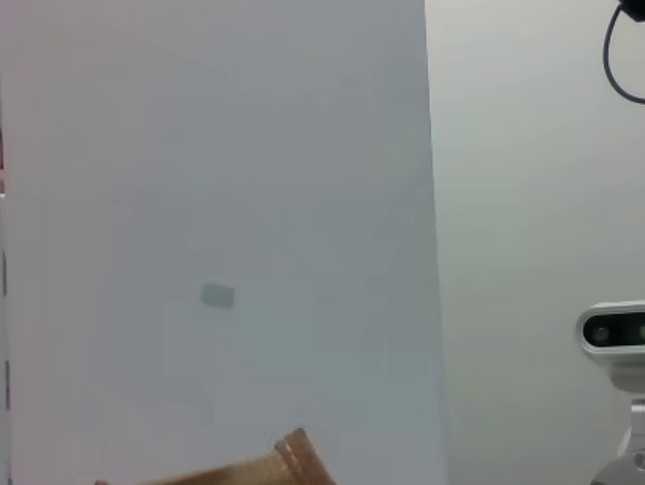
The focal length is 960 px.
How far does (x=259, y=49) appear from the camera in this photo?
958mm

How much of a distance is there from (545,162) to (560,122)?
88 mm

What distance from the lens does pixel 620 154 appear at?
2.036 m

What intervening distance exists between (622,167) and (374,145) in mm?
1239

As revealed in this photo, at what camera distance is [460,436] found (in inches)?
81.50

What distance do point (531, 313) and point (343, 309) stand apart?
1.193m

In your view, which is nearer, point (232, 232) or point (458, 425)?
point (232, 232)

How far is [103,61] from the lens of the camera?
3.219ft

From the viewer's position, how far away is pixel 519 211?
6.769 ft

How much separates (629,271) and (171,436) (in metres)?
1.336

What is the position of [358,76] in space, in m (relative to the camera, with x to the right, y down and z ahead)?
(0.035, -0.161, 0.942)

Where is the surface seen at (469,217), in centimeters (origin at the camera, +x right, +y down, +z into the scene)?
(31.7, -5.3, 208.7)

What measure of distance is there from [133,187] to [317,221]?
0.190 m

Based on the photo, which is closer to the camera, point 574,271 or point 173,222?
point 173,222

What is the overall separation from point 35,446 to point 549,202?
1367mm

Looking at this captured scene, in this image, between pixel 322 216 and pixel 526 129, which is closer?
pixel 322 216

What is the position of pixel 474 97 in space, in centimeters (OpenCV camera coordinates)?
(32.8, -31.4, 210.1)

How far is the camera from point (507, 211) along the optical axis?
2069 mm

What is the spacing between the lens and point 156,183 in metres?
0.963

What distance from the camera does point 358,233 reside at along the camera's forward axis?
3.058ft

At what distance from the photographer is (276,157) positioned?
94.8 centimetres
